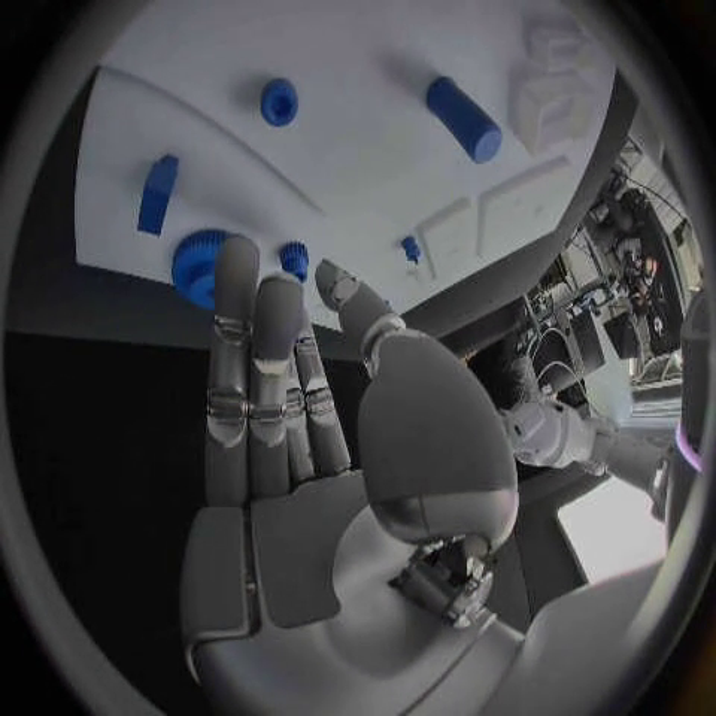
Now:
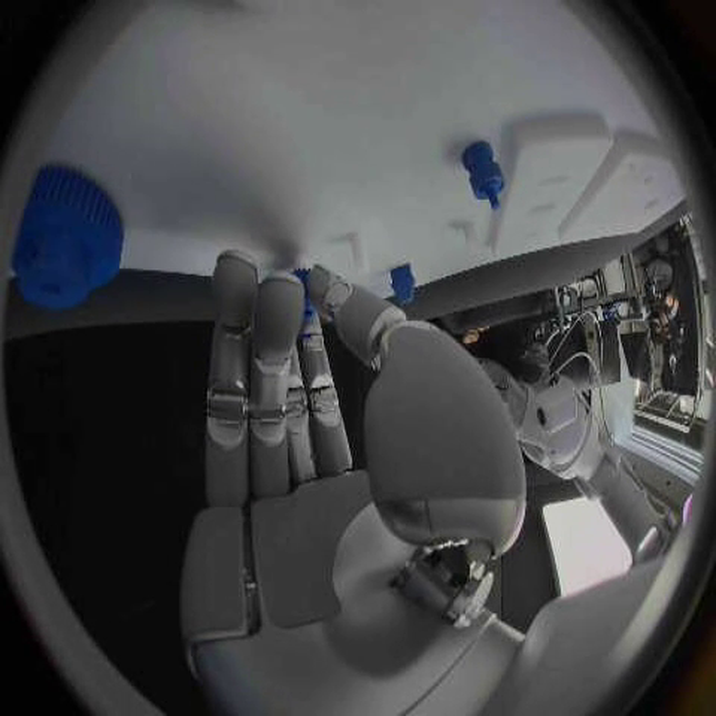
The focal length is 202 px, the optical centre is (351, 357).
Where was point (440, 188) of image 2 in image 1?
[395, 257]
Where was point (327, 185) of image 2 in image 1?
[343, 265]
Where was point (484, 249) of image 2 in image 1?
[433, 282]
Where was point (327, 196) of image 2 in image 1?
[343, 269]
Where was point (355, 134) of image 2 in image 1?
[356, 245]
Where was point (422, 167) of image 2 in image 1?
[384, 251]
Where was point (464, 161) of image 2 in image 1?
[402, 244]
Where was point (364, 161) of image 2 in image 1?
[359, 254]
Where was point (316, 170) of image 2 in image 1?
[340, 259]
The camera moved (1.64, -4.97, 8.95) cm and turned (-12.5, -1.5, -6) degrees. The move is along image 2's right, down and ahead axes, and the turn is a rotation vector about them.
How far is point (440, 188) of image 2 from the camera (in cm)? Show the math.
In image 1: (395, 257)
Lens distortion: too large to triangulate
Depth by eye: about 7.8 cm
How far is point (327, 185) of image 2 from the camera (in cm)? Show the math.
In image 1: (343, 265)
Lens distortion: too large to triangulate
Depth by eye: about 7.0 cm
